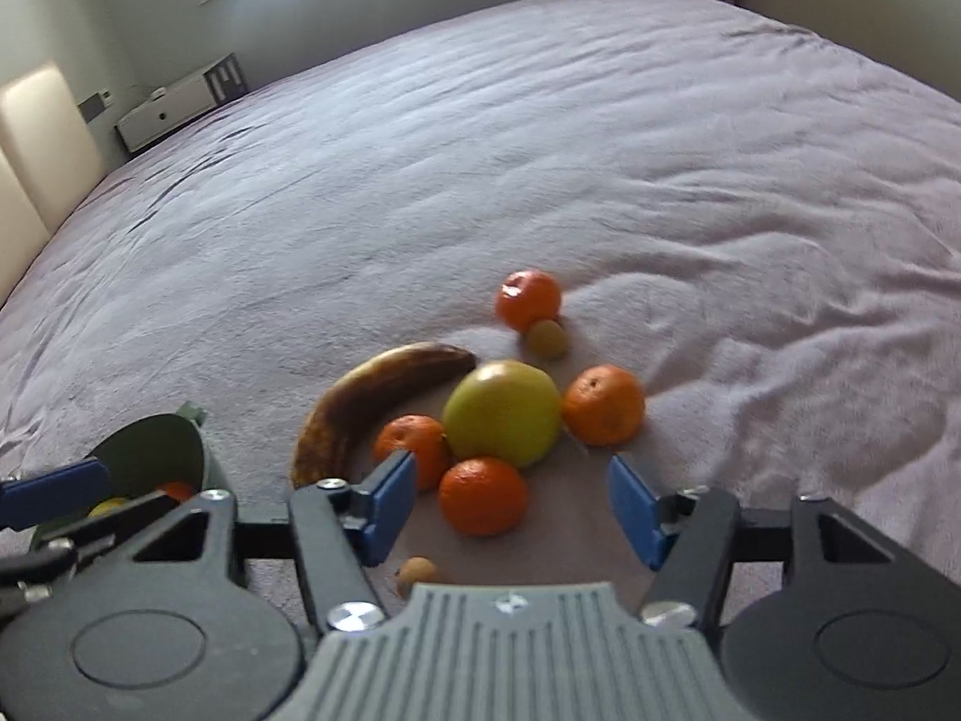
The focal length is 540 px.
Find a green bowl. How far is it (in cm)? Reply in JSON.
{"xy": [158, 448], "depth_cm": 32.3}
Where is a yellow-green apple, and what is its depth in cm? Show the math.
Position in the image: (504, 413)
Edge pixels: (444, 403), (562, 423)
Size in pixels = sqrt((562 - 444)^2 + (423 - 403)^2) = 120 px
Actual size: about 6.7 cm
Distance = focal length * actual size / size in pixels = 540 * 6.7 / 120 = 30.1 cm
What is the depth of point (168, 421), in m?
0.314
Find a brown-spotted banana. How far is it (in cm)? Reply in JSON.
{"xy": [372, 399], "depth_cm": 35.0}
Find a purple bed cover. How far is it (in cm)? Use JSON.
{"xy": [664, 177], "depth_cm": 48.5}
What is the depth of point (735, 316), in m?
0.347
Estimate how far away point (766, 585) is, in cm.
21.4
